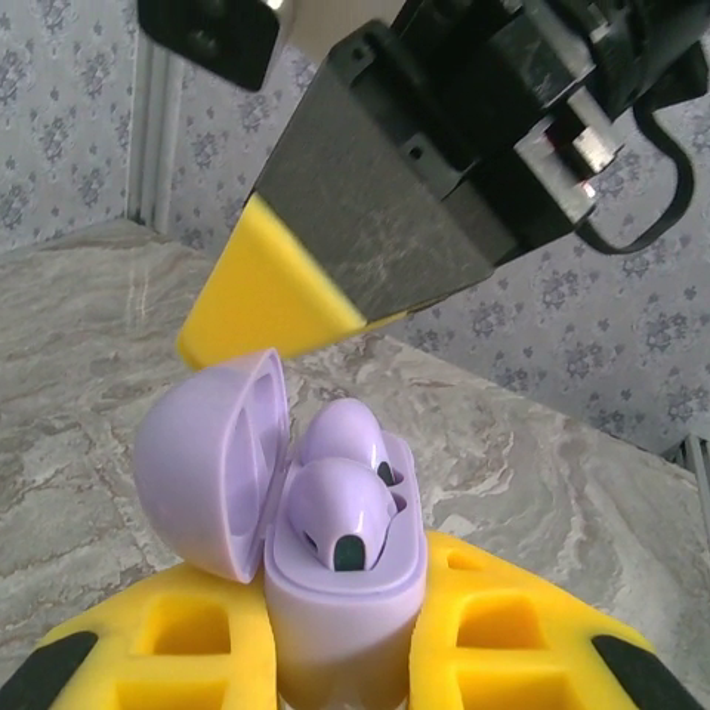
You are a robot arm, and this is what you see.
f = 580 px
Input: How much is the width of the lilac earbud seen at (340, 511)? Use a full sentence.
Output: For the lilac earbud seen at (340, 511), the width is 13 millimetres.
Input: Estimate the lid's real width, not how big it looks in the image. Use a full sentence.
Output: The lid measures 20 millimetres across.
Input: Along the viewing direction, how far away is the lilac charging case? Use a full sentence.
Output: From the viewpoint of this photo, the lilac charging case is 64 millimetres away.
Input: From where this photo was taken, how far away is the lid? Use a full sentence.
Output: The camera sees the lid at a depth of 66 millimetres.
